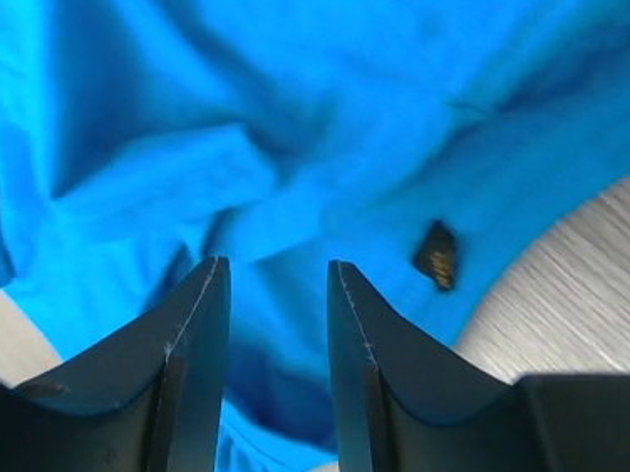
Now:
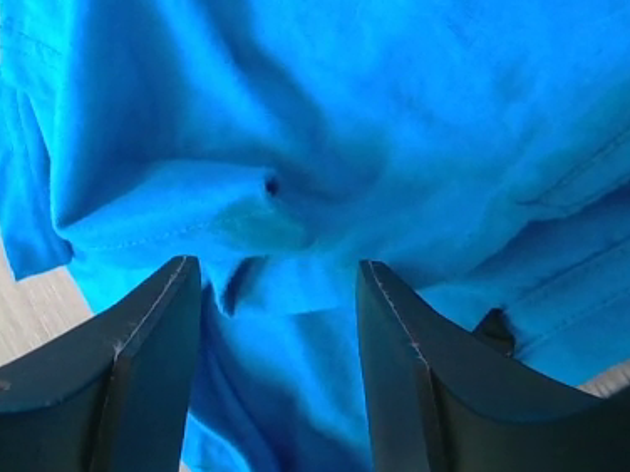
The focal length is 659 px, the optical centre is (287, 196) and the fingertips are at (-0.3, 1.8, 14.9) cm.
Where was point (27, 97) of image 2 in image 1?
out of view
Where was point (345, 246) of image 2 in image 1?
[309, 183]
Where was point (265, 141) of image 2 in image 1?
[224, 108]
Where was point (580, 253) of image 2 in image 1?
[495, 154]
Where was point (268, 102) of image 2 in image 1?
[223, 74]
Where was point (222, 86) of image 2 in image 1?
[180, 65]
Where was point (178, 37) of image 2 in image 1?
[134, 30]
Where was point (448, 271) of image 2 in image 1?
[399, 185]
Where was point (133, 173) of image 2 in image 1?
[108, 150]
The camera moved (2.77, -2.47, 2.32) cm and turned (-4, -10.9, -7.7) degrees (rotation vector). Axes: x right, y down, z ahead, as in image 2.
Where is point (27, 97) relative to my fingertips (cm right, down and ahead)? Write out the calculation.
Match in image 1: out of view, so can't triangulate
Depth by eye ≈ 24.2 cm
Right of the camera = (x - centre x) · depth / focal length = (27 - 287) · 24.2 / 659 = -9.5 cm
Down from the camera = (y - centre y) · depth / focal length = (97 - 196) · 24.2 / 659 = -3.6 cm
Offset = (right, down, depth) - fingertips = (-9.5, -3.6, 24.2) - (-0.3, 1.8, 14.9) = (-9.2, -5.4, 9.3) cm
Between the fingers? no
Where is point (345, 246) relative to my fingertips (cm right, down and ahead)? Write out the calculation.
Match in image 1: (309, 183)
Lens distortion: small
With the camera's turn undone = (309, 183) rotated by (4, 10.9, 7.7) degrees = (442, 148)
Parallax in y = 148 - 246 = -98 px
Pixels from centre = 148 - 196 = -48 px
Depth = (focal length · move down - pixels from centre · move ahead) / parallax = (659 · (-2.47) - (-48) · 2.32) / (-98) = (-1627.73 - (-111.36)) / (-98) = -1516.37 / (-98) = 15.5 cm
Right of the camera = (x - centre x) · depth / focal length = (345 - 287) · 15.5 / 659 = 1.4 cm
Down from the camera = (y - centre y) · depth / focal length = (246 - 196) · 15.5 / 659 = 1.2 cm
Offset = (right, down, depth) - fingertips = (1.4, 1.2, 15.5) - (-0.3, 1.8, 14.9) = (1.7, -0.6, 0.6) cm
Between the fingers? maybe
